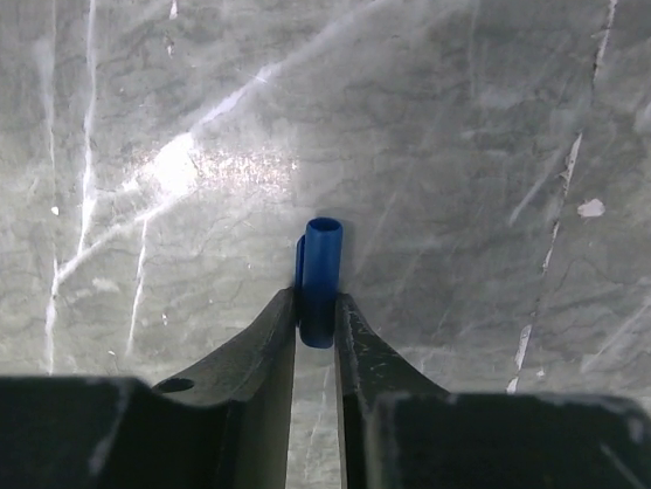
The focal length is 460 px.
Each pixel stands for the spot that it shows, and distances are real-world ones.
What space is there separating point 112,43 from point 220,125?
3.5 cm

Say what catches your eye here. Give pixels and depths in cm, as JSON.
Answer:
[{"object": "blue marker cap", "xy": [318, 266], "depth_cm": 14.0}]

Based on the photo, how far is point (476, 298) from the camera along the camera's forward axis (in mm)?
146

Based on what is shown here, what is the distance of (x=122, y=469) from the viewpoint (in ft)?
0.114

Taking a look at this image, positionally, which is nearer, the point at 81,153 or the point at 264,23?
the point at 264,23

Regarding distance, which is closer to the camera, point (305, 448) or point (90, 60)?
point (90, 60)

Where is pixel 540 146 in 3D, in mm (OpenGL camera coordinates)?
(59, 27, -123)

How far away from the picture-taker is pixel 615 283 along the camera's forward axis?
0.452 feet

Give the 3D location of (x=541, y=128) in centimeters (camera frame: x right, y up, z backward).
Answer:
(5.8, 3.1, -12.1)

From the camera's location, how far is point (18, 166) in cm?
14.4

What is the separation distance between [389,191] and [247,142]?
4.3cm

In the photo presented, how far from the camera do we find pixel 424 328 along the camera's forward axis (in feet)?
0.502

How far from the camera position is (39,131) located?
0.138 meters

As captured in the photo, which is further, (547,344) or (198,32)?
(547,344)

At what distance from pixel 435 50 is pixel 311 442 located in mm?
150

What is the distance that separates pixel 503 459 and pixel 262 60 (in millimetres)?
113

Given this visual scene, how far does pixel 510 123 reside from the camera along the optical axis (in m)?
0.121

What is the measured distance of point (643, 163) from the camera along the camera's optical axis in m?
0.121
